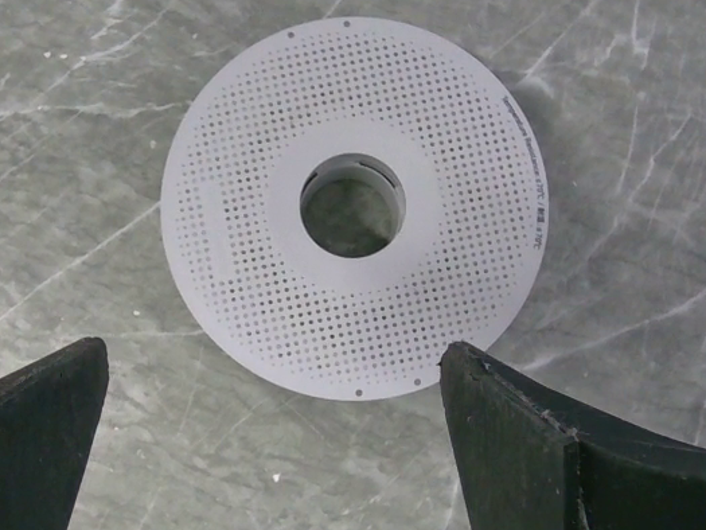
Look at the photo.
> i need the depth for the spot at (164,523)
0.348m.
> what depth is the spot at (428,330) at
0.301m.
> I want to know how far the spot at (110,217) is from the camera.
0.361m.
> Which is closest to the camera between the spot at (42,31) and the spot at (361,106)?
The spot at (361,106).
> the depth at the spot at (113,8)?
0.371m.
> Tell me the distance from the viewpoint to the spot at (163,406).
0.353m.
> Not the pixel distance, the real one: how far is the spot at (428,330) from the spot at (361,106)?
0.120m.
